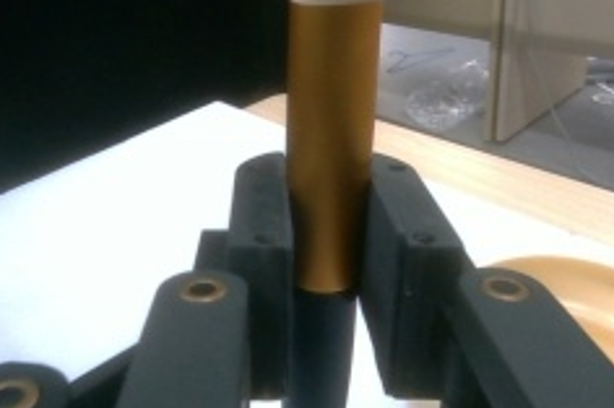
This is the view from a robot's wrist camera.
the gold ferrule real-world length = 5 centimetres
